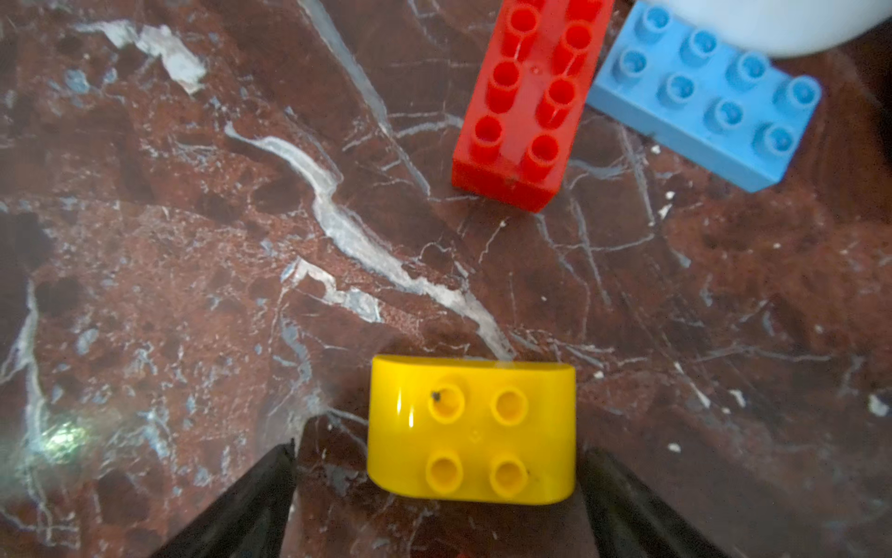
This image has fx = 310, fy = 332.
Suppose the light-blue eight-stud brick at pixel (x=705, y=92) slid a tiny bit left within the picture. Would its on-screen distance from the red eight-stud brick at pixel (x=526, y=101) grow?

no

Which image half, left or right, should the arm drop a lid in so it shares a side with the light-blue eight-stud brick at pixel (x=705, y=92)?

right

